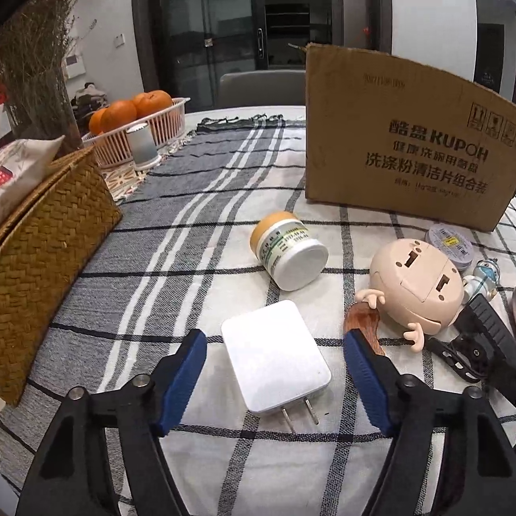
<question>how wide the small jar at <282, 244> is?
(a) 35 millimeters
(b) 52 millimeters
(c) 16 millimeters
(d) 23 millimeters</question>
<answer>a</answer>
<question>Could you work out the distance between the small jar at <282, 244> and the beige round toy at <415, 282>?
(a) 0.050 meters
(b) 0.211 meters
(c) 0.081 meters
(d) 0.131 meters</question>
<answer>c</answer>
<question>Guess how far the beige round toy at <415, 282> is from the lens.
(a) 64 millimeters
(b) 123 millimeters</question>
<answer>b</answer>
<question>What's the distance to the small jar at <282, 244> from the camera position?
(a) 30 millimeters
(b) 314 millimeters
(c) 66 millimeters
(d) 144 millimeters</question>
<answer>d</answer>
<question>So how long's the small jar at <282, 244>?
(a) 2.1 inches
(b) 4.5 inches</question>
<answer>a</answer>
